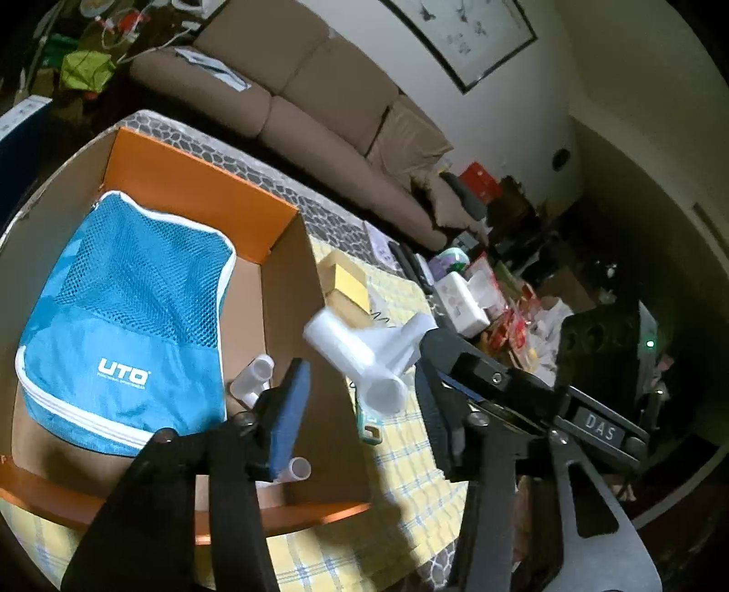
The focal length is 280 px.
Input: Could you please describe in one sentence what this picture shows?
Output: A black gripper holds a white tubular piece beside an open box containing a blue mesh pouch and other white pieces, on a cloth-covered table in a cluttered room with a brown sofa.
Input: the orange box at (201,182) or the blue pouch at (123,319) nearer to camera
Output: the blue pouch
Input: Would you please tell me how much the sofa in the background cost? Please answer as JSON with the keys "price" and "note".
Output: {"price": null, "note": "The price can't be told from the photo."}
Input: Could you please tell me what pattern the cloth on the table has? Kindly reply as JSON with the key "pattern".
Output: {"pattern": "checked"}
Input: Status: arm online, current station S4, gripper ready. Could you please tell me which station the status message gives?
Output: Station S4.
